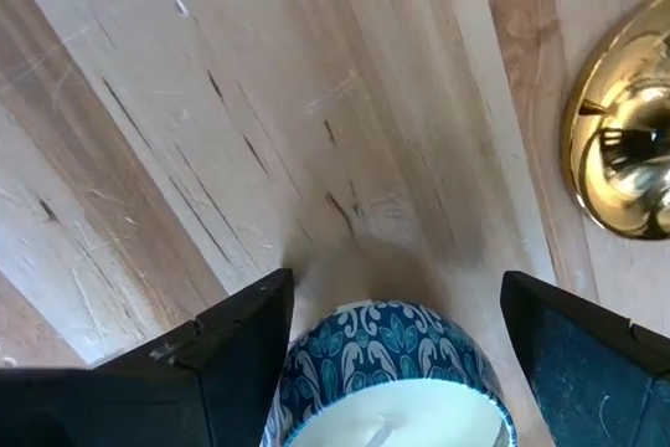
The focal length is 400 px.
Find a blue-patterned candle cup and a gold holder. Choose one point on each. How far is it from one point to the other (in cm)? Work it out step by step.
Blue-patterned candle cup: at (369, 391), depth ≈ 8.7 cm
Gold holder: at (661, 126), depth ≈ 9.6 cm
Offset across the image ≈ 9.3 cm
Depth offset = 9.6 − 8.7 = 0.9 cm
Straight-line distance = √(offset across the image² + depth offset²) = √(9.3² + 0.9²) = 9.3 cm
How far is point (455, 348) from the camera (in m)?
0.092
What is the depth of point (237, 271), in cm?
10.5
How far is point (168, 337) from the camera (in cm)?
6.8
